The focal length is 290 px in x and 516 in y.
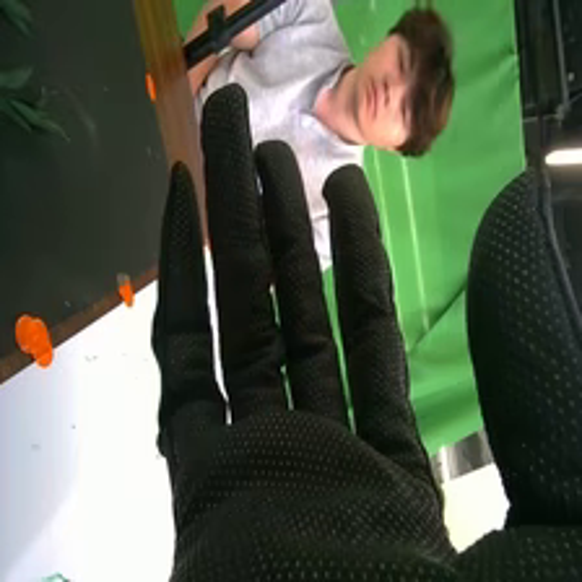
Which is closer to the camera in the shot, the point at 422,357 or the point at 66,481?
the point at 66,481

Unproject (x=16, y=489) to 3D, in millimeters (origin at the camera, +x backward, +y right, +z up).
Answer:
(-155, -147, -60)

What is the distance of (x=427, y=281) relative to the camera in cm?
142.2

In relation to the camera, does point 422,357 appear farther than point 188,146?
Yes

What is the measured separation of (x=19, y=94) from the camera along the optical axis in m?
0.192

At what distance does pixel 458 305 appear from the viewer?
1485 mm

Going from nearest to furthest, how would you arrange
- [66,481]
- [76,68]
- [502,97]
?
[66,481] → [76,68] → [502,97]

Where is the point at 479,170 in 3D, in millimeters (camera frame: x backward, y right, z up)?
(-1288, 820, 296)

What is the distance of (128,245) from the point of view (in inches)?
10.63

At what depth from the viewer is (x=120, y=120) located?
0.290 metres

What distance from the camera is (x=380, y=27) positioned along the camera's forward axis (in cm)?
117.0

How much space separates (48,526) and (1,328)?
2.66 inches

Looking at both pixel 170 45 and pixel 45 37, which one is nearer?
pixel 45 37

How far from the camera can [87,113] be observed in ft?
0.813

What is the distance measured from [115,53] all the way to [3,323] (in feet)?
0.669

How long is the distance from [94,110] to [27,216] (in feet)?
0.321

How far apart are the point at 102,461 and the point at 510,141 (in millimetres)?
1512

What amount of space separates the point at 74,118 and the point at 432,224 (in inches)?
55.45

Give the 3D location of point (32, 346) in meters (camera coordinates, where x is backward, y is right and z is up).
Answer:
(-0.173, -0.156, -0.019)

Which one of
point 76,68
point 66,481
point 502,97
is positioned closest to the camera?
point 66,481

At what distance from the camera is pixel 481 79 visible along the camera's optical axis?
1.194m

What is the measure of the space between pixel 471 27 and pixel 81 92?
1.382m

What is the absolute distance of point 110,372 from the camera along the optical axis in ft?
0.741
